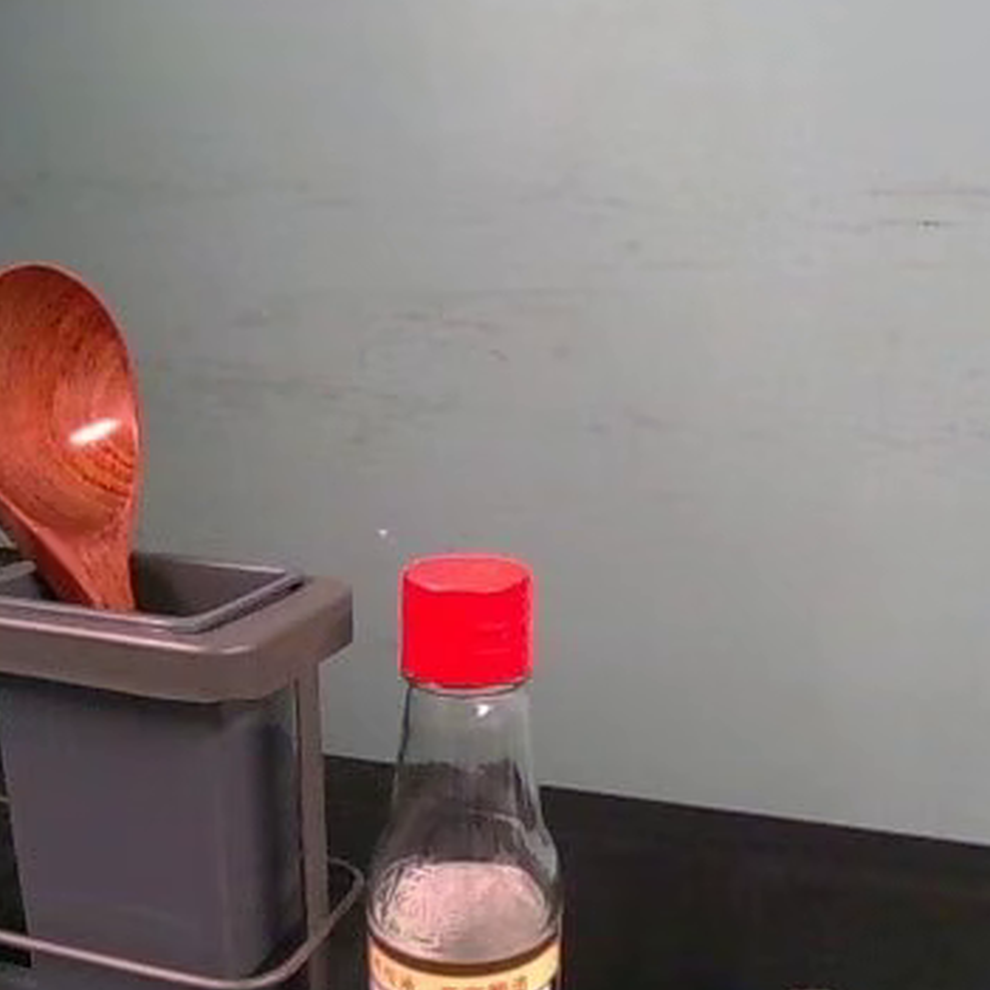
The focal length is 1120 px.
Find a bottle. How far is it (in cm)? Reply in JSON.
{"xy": [463, 963], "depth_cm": 24.6}
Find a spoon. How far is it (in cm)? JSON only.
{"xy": [43, 432], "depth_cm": 26.9}
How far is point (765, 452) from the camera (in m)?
0.74
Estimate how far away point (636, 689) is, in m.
0.82
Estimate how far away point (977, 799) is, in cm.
77.9
